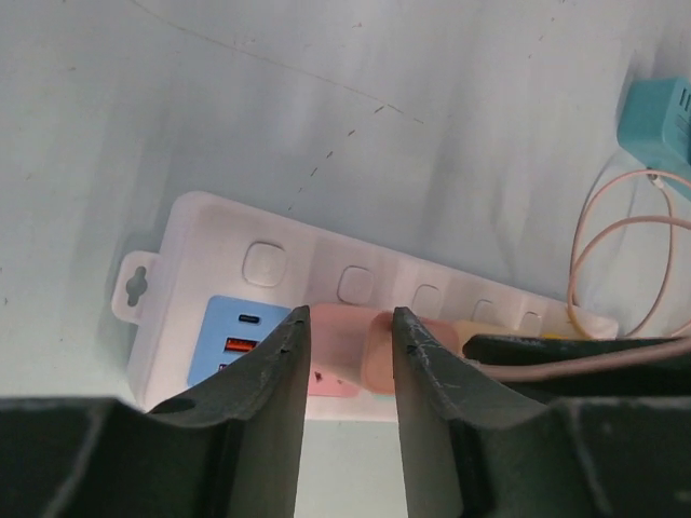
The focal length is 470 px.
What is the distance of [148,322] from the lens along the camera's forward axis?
6.49 inches

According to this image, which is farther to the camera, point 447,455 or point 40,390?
point 40,390

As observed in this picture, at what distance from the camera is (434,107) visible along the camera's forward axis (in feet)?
0.79

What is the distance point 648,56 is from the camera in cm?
33.9

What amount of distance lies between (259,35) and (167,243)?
92 mm

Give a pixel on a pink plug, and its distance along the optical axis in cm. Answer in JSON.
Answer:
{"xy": [374, 352], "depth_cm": 15.4}

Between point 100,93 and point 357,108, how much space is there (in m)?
0.11

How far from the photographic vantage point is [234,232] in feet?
0.54

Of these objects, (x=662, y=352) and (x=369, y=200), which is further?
(x=369, y=200)

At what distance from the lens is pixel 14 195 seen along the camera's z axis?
6.04 inches

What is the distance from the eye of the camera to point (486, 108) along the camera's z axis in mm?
259

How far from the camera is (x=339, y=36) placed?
205 millimetres

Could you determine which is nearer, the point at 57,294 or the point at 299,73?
the point at 57,294

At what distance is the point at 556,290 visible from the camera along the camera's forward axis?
0.32 m

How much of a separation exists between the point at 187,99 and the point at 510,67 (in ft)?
0.60

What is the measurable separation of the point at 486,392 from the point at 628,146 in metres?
0.33

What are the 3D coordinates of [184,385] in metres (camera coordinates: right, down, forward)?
(-0.056, 0.044, 0.163)

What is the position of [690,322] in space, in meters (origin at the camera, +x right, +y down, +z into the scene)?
(0.343, 0.063, 0.450)

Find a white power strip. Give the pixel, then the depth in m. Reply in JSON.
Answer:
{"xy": [218, 233], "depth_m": 0.160}
